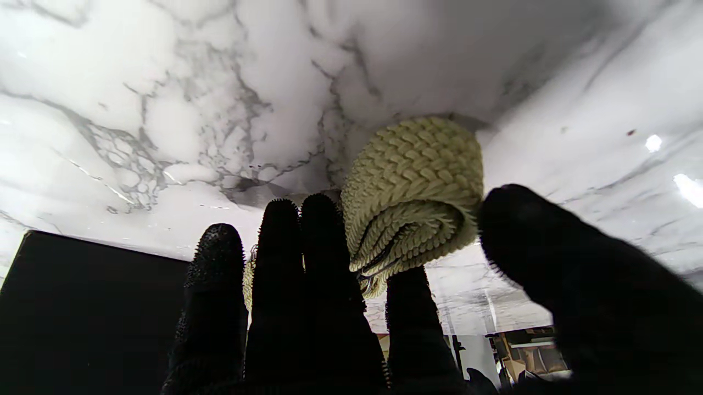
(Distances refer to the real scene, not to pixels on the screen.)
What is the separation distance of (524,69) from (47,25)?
5.15 inches

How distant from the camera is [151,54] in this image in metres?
0.081

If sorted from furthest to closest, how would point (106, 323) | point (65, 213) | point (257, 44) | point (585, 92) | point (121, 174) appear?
point (106, 323), point (65, 213), point (121, 174), point (585, 92), point (257, 44)

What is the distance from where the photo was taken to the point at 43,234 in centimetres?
16.7

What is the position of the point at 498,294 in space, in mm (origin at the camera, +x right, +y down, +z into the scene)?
(205, 125, 398)

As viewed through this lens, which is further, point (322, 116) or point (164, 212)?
point (164, 212)

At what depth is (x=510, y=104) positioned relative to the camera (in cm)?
10.4

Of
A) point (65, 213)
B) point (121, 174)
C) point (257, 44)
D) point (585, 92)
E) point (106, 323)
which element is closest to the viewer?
point (257, 44)

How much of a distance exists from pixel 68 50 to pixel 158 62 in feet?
0.072

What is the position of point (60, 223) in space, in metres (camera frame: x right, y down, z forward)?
(-0.153, 0.012, 0.160)

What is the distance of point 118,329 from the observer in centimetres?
17.7

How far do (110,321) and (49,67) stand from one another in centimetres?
15.4

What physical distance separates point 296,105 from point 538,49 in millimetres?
74

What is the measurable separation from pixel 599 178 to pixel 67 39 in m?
0.218

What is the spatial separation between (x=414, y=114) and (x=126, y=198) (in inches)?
5.40

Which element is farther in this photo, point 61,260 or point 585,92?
point 61,260

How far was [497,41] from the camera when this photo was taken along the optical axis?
3.29 inches

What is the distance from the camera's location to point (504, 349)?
198.1cm

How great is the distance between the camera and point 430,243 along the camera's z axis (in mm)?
111

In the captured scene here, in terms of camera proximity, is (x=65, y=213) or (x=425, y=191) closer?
(x=425, y=191)

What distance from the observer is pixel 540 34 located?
8.3 cm

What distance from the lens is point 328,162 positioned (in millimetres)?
127

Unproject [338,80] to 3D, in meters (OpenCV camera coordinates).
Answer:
(-0.002, -0.037, 0.092)
